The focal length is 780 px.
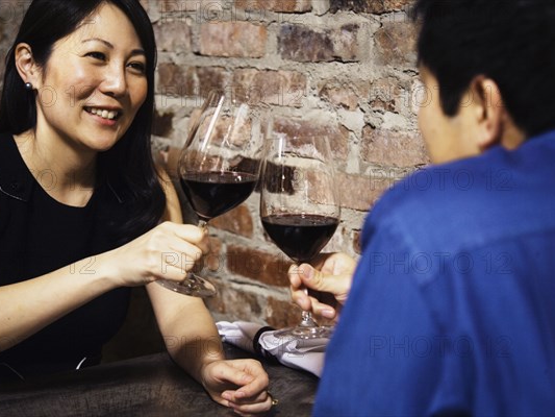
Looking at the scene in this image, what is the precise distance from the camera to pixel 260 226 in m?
1.66

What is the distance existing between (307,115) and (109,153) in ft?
1.58

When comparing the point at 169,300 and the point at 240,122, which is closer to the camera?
the point at 240,122

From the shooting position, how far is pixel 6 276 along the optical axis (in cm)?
153

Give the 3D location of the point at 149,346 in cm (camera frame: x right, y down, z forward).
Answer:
(-33, 35, 200)

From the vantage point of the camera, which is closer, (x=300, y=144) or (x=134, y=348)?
(x=300, y=144)

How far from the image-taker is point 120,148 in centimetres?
173

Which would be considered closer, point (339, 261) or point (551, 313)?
point (551, 313)

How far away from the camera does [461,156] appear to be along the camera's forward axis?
0.74 m

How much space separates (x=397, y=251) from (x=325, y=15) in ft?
3.16

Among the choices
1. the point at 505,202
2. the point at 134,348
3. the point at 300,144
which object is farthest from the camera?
the point at 134,348

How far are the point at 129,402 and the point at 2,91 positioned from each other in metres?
0.89

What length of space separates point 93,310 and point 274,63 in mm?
624

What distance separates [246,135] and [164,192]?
0.64m

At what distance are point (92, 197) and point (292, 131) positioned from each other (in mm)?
462

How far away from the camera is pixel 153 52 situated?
159 cm

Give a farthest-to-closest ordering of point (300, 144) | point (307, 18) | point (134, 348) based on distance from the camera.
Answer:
point (134, 348) > point (307, 18) > point (300, 144)

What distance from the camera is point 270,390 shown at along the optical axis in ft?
3.65

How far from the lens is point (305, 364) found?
1149 mm

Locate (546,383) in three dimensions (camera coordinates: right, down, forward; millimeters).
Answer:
(207, 135, 609)

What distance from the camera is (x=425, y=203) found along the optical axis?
597mm

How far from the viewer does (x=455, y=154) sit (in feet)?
2.42

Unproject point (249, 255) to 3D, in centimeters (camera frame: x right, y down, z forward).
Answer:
(-6, 10, 171)
